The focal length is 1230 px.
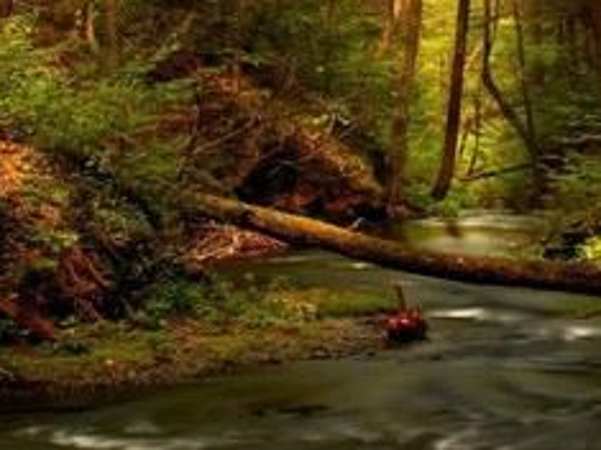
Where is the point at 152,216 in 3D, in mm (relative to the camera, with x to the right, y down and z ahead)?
(-1671, -102, 13882)

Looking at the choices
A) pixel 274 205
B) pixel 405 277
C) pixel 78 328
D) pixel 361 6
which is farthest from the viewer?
pixel 361 6

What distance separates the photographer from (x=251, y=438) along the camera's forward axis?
350 inches

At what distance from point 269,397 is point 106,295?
9.65 ft

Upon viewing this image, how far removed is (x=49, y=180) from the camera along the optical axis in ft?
41.5

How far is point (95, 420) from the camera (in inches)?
365

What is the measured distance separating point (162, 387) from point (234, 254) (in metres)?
8.81

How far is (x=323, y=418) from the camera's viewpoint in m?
9.50

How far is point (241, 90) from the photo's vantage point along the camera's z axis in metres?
23.4

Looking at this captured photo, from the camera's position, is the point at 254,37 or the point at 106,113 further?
the point at 254,37

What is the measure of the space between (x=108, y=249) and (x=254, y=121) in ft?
26.8

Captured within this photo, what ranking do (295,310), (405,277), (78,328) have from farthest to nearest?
(405,277)
(295,310)
(78,328)

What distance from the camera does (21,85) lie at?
46.1 feet

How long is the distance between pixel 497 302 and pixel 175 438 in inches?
286

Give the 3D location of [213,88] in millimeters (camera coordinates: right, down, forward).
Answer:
(-1610, -2533, 22719)

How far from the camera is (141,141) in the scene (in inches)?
599

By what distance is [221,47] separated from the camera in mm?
24239

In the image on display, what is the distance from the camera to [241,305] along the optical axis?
13375mm

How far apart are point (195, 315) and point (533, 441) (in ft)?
16.3

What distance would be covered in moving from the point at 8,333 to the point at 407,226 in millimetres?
17683

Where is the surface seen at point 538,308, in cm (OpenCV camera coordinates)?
(285, 99, 1487)

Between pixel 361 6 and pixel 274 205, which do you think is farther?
pixel 361 6

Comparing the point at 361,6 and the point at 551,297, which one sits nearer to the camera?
the point at 551,297
